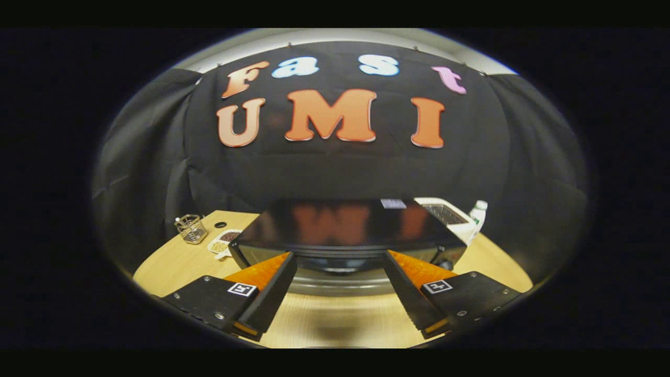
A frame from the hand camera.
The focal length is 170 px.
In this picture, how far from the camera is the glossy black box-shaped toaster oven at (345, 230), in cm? 26.1
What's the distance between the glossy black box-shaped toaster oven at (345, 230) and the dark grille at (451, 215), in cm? 33.4
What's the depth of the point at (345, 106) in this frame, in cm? 57.6
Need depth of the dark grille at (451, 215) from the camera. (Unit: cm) 39.8
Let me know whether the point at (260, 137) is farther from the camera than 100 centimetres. Nope
